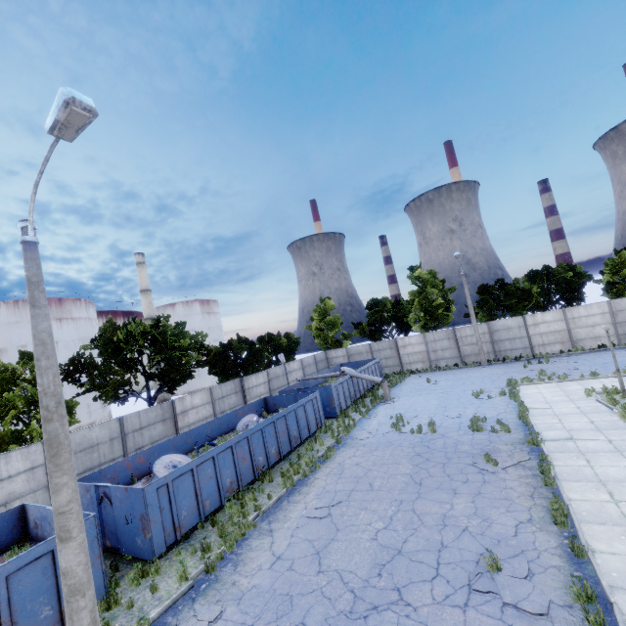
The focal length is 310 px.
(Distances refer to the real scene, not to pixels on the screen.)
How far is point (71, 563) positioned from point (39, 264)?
17.7 feet

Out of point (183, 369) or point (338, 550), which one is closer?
point (338, 550)

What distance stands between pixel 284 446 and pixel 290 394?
513cm

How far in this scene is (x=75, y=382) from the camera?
768 inches

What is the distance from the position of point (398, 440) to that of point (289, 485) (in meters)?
5.78

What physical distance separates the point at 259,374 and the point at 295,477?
13293 millimetres

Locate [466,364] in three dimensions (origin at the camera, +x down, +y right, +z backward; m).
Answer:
(4.92, 14.68, -30.02)

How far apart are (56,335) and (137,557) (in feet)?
132

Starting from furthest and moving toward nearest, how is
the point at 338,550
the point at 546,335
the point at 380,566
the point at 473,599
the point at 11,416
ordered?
the point at 546,335
the point at 11,416
the point at 338,550
the point at 380,566
the point at 473,599

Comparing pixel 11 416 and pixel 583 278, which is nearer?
pixel 11 416

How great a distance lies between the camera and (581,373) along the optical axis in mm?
19906

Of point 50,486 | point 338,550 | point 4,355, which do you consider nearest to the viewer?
point 50,486

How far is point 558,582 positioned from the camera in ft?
20.3

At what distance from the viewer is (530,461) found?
1082 centimetres

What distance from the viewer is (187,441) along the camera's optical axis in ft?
52.0

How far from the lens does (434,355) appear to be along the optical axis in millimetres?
31531

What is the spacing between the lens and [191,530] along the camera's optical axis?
1066 cm

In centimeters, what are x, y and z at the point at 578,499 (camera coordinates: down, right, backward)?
(502, 715, -843)

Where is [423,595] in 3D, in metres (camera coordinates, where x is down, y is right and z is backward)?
(5.88, 2.29, -6.53)

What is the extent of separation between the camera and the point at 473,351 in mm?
29812

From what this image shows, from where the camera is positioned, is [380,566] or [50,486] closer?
[50,486]

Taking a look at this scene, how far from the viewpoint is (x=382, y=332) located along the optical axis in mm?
38906

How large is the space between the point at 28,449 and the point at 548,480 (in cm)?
1874
